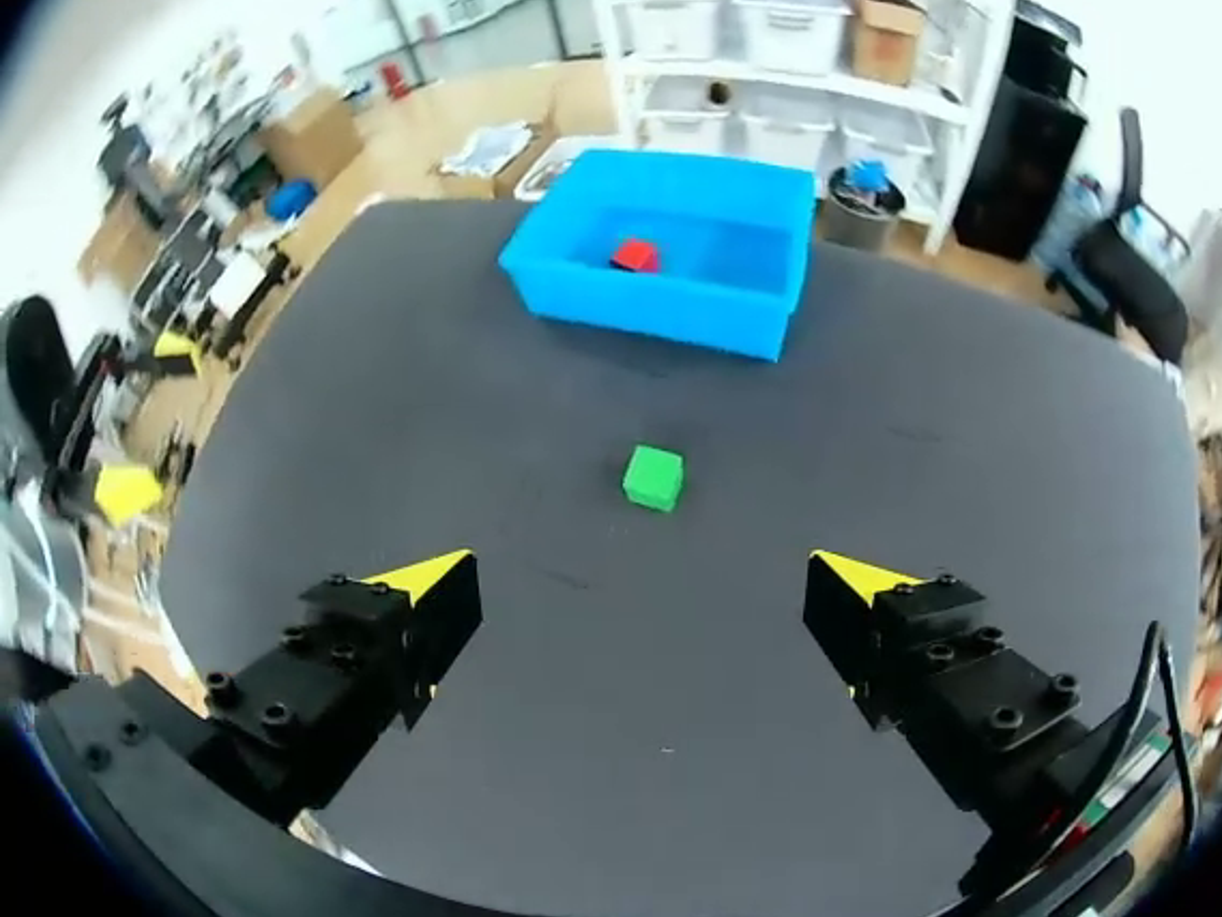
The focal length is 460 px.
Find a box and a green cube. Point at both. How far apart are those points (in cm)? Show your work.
Box: pixel (645, 310), depth ≈ 32.8 cm
Green cube: pixel (651, 477), depth ≈ 27.0 cm
Gap in the image plane ≈ 11.2 cm
Depth gap = 32.8 − 27.0 = 5.8 cm
Total distance = √(gap in the image plane² + depth gap²) = √(11.2² + 5.8²) = 12.6 cm
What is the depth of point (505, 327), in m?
0.38
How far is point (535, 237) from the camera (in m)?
0.36
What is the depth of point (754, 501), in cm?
28.5
